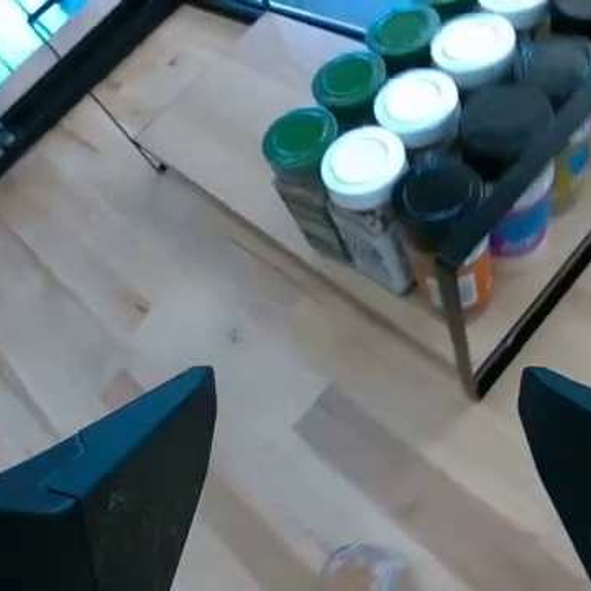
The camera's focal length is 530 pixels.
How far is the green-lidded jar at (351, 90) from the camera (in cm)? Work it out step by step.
True size ~ 3.9 cm
Edge pixels: (316, 99), (383, 82)
Size in pixels = sqrt((383 - 316)**2 + (99 - 82)**2) = 69 px
Distance from the camera = focal length * true size / size in pixels = 530 * 3.9 / 69 = 30.0 cm
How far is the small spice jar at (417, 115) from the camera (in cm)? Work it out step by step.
True size ~ 4.4 cm
Edge pixels: (375, 115), (458, 115)
Size in pixels = 458 - 375 = 83 px
Distance from the camera = focal length * true size / size in pixels = 530 * 4.4 / 83 = 28.1 cm
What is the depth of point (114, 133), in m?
0.621
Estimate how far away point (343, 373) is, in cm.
38.9
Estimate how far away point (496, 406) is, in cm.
34.5
